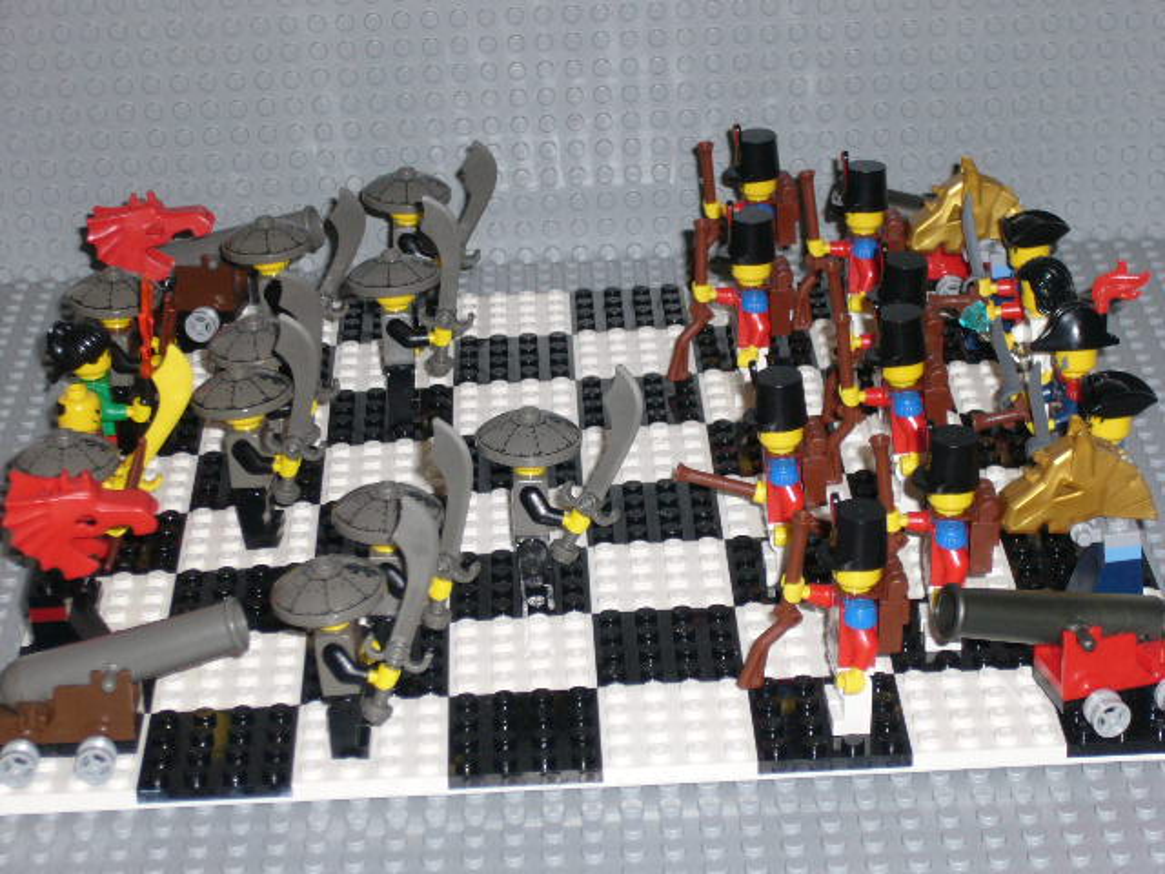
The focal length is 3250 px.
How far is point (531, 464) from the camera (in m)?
0.722
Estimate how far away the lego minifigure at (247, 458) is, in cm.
76.7
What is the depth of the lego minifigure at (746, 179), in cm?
87.8
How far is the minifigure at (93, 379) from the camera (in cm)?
79.6
